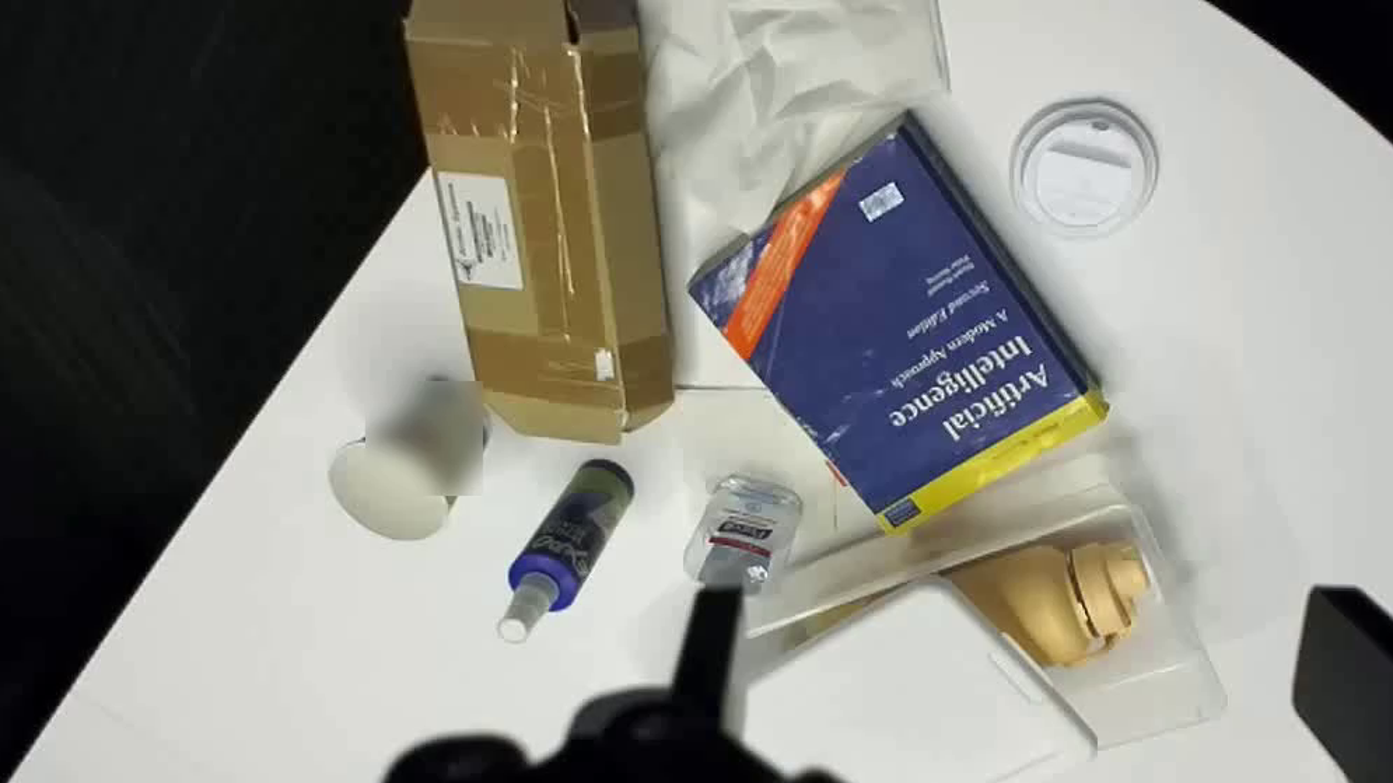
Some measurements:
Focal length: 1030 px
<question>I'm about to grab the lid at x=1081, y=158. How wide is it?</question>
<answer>90 mm</answer>
